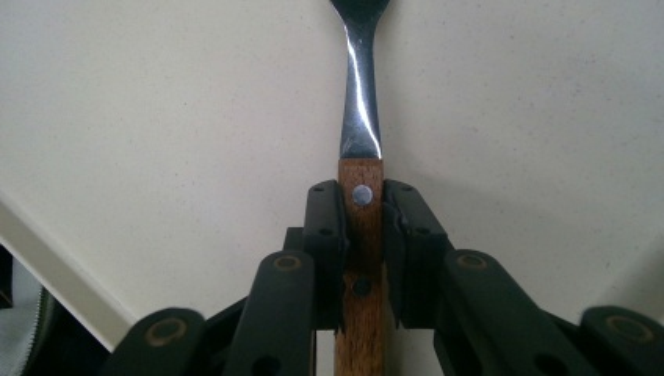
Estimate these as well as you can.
need distance point (x=484, y=135) to point (x=274, y=209)
In cm, please.
They're about 8.0 cm apart.

nearer the camera? point (x=19, y=79) or point (x=274, y=209)
I'd say point (x=274, y=209).

What's the camera's distance to point (x=182, y=28)? In cm, please.
14.2 cm or so.

